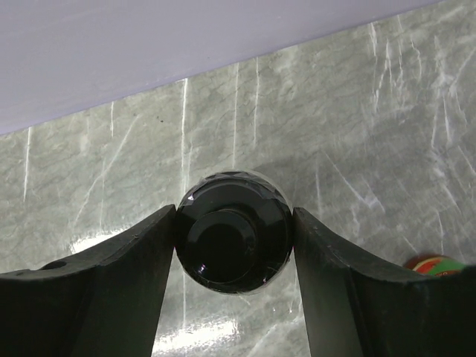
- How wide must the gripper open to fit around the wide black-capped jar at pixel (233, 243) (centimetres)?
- About 5.4 centimetres.
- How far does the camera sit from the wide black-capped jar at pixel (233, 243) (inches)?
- The depth is 4.7 inches.
